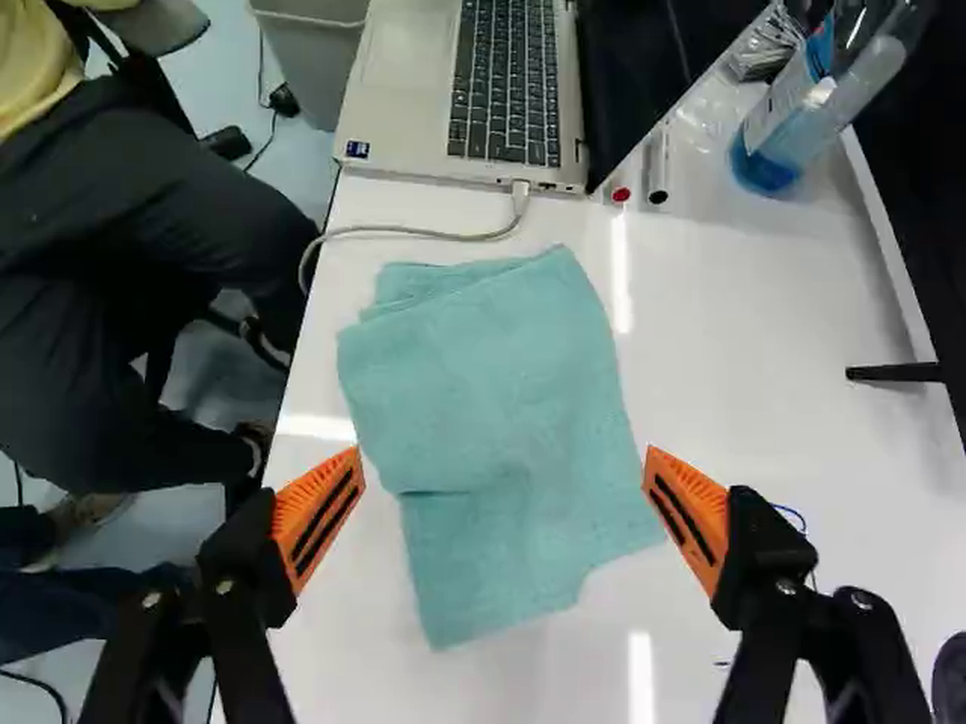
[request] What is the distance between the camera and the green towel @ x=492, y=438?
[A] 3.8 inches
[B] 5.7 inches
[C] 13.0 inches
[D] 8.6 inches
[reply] [D]
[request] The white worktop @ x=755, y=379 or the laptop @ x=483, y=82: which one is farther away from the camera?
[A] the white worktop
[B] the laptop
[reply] [B]
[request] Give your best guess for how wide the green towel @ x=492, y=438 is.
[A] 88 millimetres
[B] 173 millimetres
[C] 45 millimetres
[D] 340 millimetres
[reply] [B]
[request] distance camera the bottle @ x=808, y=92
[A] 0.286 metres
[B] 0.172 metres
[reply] [A]
